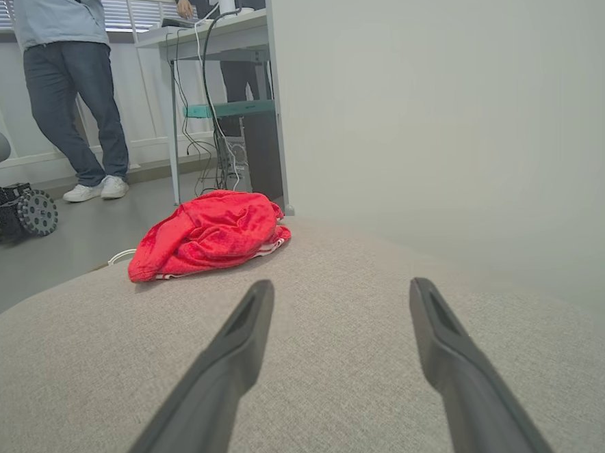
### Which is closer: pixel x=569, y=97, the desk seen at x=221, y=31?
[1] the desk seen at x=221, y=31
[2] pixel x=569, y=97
2

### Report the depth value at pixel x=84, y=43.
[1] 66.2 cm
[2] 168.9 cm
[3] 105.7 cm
2

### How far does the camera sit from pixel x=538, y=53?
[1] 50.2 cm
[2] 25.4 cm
1

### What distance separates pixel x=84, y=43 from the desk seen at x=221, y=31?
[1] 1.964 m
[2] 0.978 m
2

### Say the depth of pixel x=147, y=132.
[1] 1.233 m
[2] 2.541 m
2

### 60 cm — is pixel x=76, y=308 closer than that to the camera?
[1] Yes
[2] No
1

